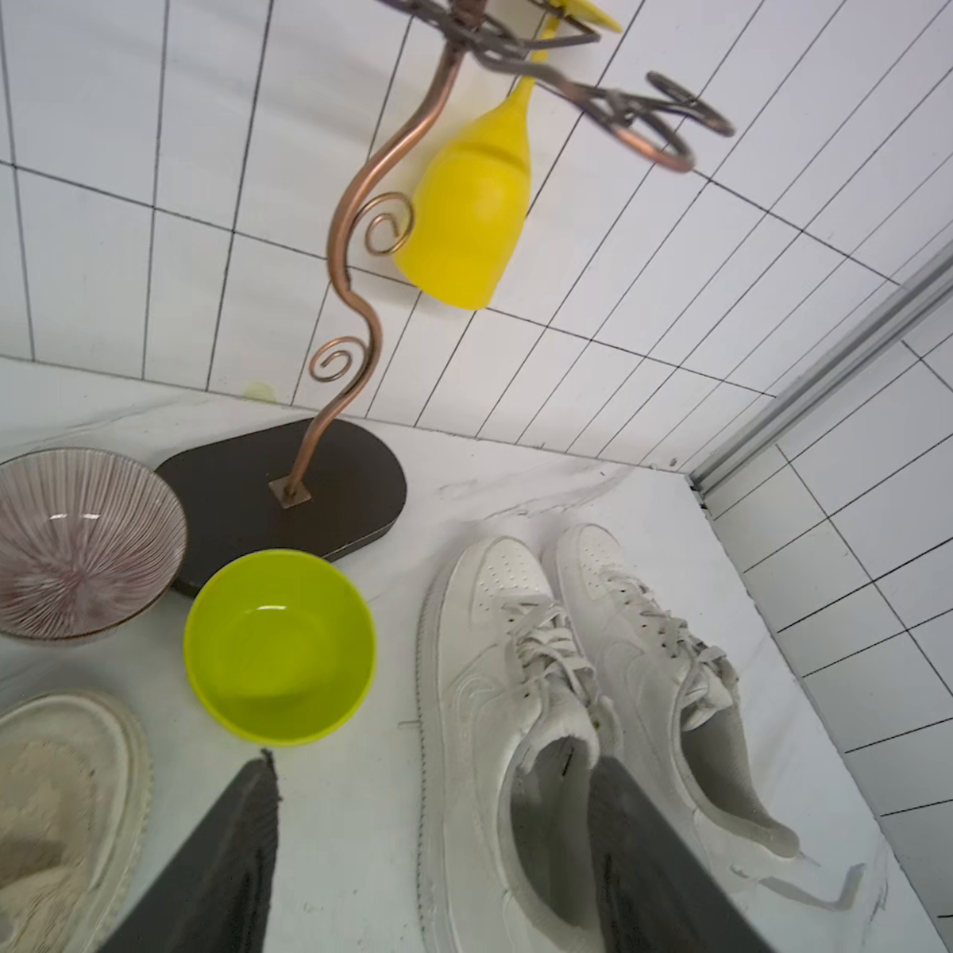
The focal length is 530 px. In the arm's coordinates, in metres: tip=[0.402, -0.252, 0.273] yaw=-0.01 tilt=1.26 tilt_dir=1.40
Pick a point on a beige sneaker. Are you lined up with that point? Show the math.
Beige sneaker: pixel (1, 858)
Where the gripper would land if lowered vertically: (193, 930)
Error right in the picture ≈ -0.086 m
Error up in the picture ≈ 0.015 m
Picture right, in the arm's axes = (cos(yaw), sin(yaw)) = (cos(-0.01), sin(-0.01)) = (1.000, -0.010)
Picture up, in the arm's axes = (-sin(yaw), cos(yaw)) = (0.010, 1.000)
Move = error right · picture right + error up · picture up = -0.086 · (1.000, -0.010) + 0.015 · (0.010, 1.000) = (-0.086, 0.016) m
Goal = tip + move = (0.402, -0.252) + (-0.086, 0.016) = (0.316, -0.236) m
Length of the move = √((-0.086)² + 0.016²) = 0.087 m
Lined up (within 0.02 m)? 0.087 ≥ 0.02, so no
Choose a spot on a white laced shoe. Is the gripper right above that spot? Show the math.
White laced shoe: pixel (668, 680)
Where the gripper would land if lowered vertically: (193, 930)
Error right in the picture ≈ 0.253 m
Error up in the picture ≈ 0.123 m
Picture right, in the arm's axes = (cos(yaw), sin(yaw)) = (cos(-0.01), sin(-0.01)) = (1.000, -0.010)
Picture up, in the arm's axes = (-sin(yaw), cos(yaw)) = (0.010, 1.000)
Move = error right · picture right + error up · picture up = 0.253 · (1.000, -0.010) + 0.123 · (0.010, 1.000) = (0.254, 0.120) m
Goal = tip + move = (0.402, -0.252) + (0.254, 0.120) = (0.656, -0.132) m
Length of the move = √(0.254² + 0.120²) = 0.281 m
Lined up (within 0.02 m)? 0.281 ≥ 0.02, so no
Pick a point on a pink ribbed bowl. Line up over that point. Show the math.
Pink ribbed bowl: pixel (59, 538)
Where the gripper would land if lowered vertically: (193, 930)
Error right in the picture ≈ -0.127 m
Error up in the picture ≈ 0.165 m
Picture right, in the arm's axes = (cos(yaw), sin(yaw)) = (cos(-0.01), sin(-0.01)) = (1.000, -0.010)
Picture up, in the arm's axes = (-sin(yaw), cos(yaw)) = (0.010, 1.000)
Move = error right · picture right + error up · picture up = -0.127 · (1.000, -0.010) + 0.165 · (0.010, 1.000) = (-0.125, 0.166) m
Goal = tip + move = (0.402, -0.252) + (-0.125, 0.166) = (0.277, -0.086) m
Length of the move = √((-0.125)² + 0.166²) = 0.208 m
Lined up before the move (within 0.02 m)? 0.208 ≥ 0.02, so no
